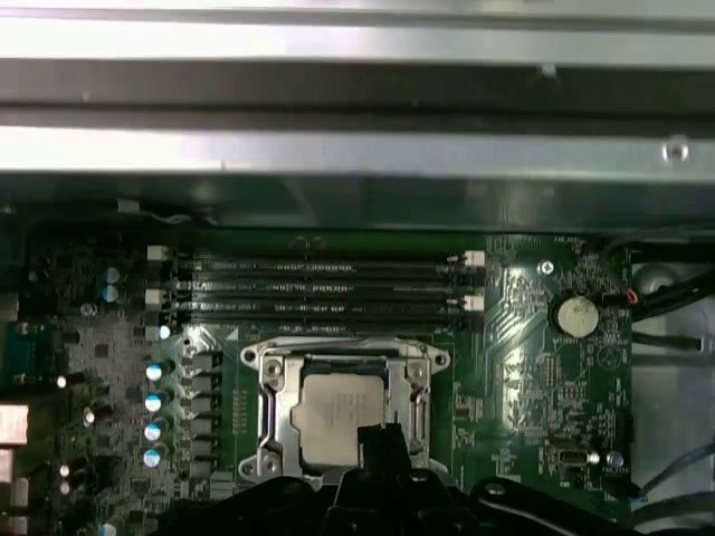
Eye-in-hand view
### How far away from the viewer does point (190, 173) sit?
Around 7 cm.

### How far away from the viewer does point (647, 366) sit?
Around 23 cm.

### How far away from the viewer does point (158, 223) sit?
Around 21 cm.

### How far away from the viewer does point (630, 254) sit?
Around 22 cm.

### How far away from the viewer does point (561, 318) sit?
Around 21 cm.

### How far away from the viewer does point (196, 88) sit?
Around 7 cm.

